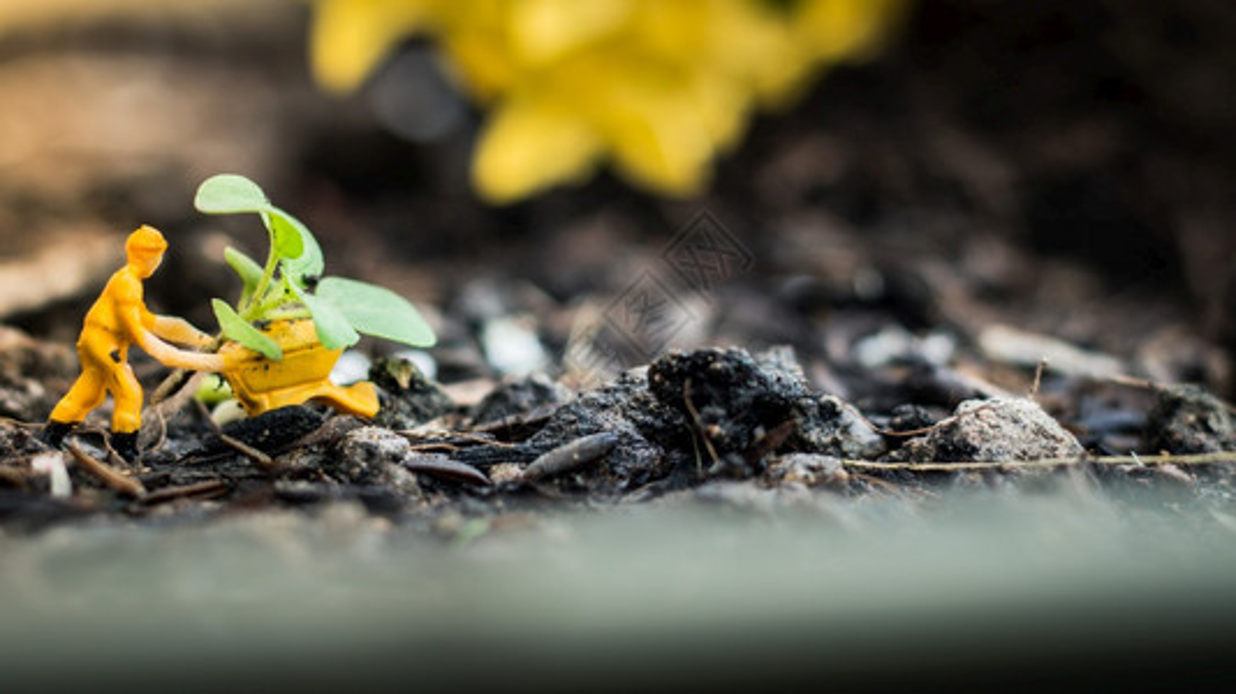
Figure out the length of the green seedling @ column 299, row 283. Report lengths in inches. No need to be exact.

1 in

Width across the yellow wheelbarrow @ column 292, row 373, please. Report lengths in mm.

8 mm

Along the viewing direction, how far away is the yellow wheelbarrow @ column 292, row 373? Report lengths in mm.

153 mm

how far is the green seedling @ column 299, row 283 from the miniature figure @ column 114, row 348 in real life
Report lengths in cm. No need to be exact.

2 cm

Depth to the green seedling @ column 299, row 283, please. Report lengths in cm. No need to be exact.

15 cm

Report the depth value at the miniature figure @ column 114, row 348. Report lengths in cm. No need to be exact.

15 cm

